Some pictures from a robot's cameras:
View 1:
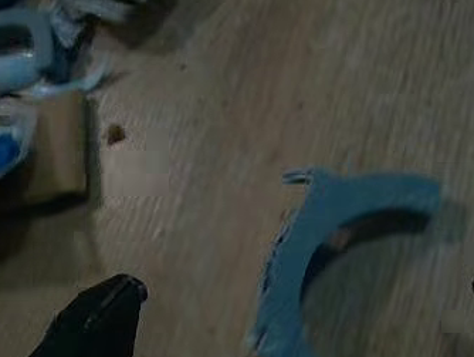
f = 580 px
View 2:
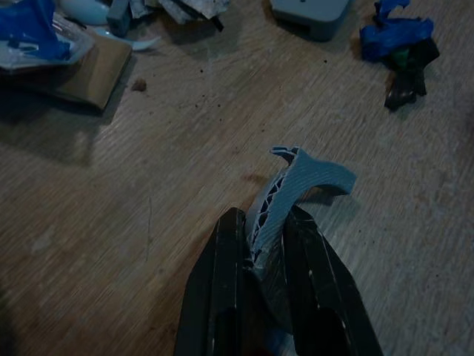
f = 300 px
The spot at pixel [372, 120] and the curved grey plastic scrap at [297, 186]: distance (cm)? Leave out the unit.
8
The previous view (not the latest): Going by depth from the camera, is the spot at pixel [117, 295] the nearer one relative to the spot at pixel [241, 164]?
yes
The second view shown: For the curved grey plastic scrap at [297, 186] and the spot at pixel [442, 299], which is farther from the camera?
spot at pixel [442, 299]
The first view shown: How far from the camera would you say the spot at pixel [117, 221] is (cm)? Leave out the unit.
19
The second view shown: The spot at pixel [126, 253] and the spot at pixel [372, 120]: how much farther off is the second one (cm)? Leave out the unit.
4
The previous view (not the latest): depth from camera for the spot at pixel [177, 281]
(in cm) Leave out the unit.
17
